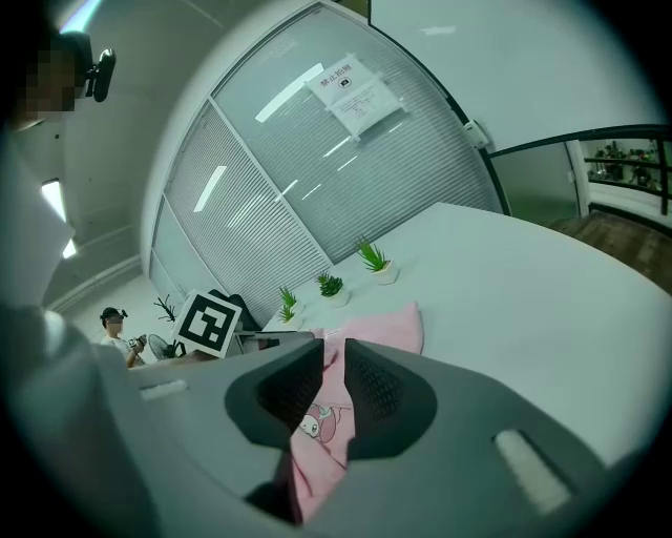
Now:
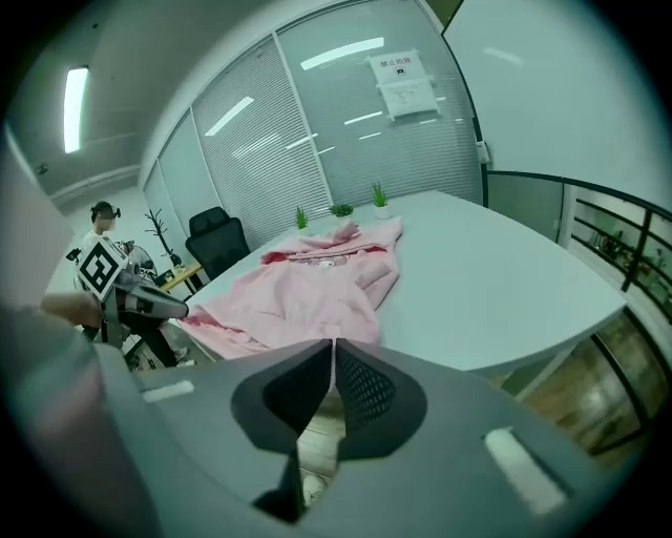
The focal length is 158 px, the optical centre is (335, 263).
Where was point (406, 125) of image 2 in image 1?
[376, 139]
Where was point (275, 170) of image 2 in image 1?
[258, 239]
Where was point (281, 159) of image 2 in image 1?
[260, 228]
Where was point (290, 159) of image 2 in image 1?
[268, 225]
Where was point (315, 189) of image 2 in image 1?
[306, 248]
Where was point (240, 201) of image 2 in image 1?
[236, 277]
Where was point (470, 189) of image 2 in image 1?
[475, 182]
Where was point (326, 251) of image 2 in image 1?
hidden
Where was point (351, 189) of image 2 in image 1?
[342, 235]
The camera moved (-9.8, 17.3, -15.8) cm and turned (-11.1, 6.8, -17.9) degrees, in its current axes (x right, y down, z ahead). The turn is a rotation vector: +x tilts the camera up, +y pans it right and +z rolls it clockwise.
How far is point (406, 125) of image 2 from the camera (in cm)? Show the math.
Same point in image 1: (376, 139)
Lens distortion: too large to triangulate
Estimated depth: about 75.0 cm
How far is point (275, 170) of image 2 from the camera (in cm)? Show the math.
Same point in image 1: (258, 239)
Lens distortion: too large to triangulate
Estimated depth: about 108.6 cm
